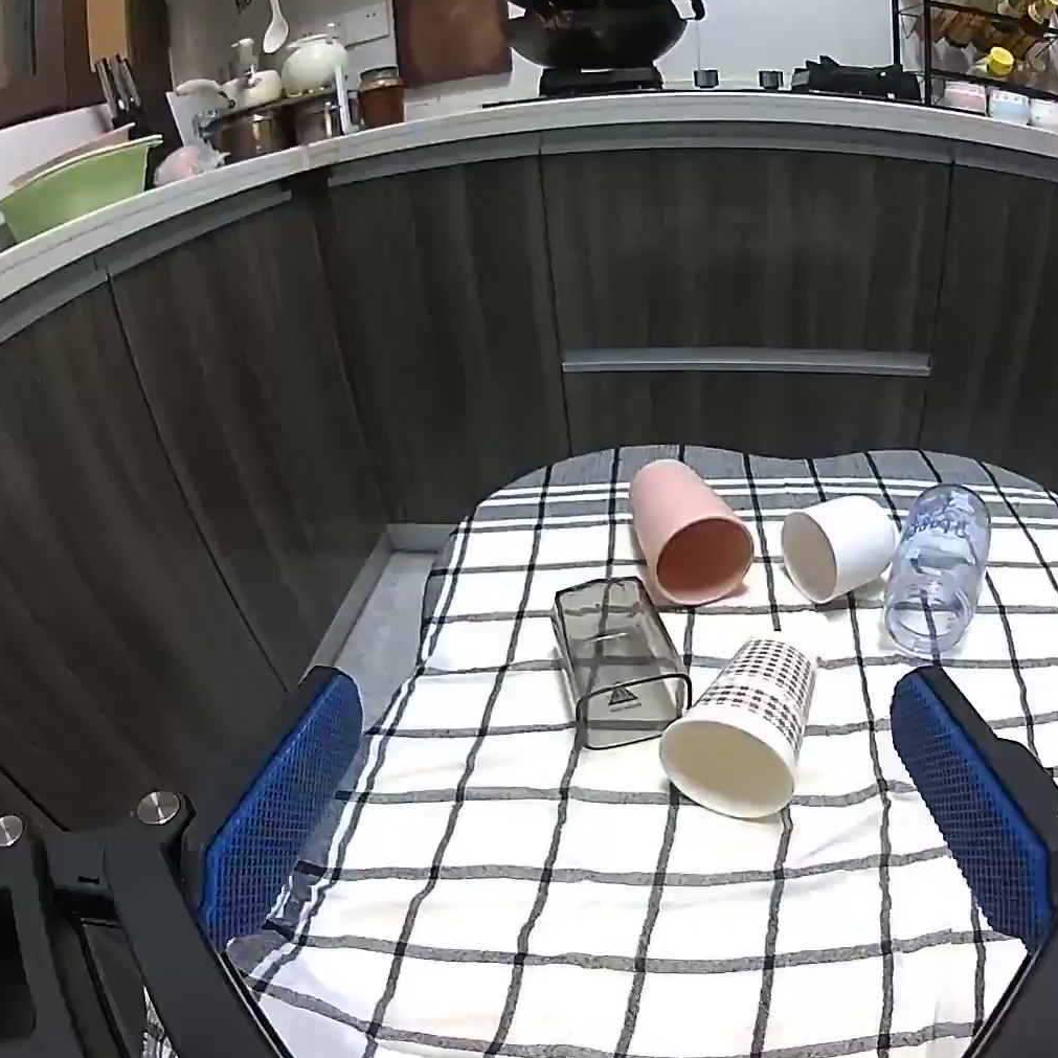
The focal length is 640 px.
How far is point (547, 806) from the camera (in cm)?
32.7
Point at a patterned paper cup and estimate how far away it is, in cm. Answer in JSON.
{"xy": [744, 727], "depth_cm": 28.9}
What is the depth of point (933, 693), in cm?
9.4
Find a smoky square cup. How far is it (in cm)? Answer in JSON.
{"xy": [618, 675], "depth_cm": 33.8}
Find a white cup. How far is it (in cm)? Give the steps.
Pixel: (838, 549)
Opposite edges: (825, 501), (855, 589)
Apparent size = √((855 − 825)² + (589 − 501)²) = 93 px
Real size ≈ 6.5 cm
Depth = focal length × real size / apparent size = 640 × 6.5 / 93 = 44.7 cm
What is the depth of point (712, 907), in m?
0.271
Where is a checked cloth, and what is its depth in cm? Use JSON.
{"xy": [634, 910], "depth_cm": 27.2}
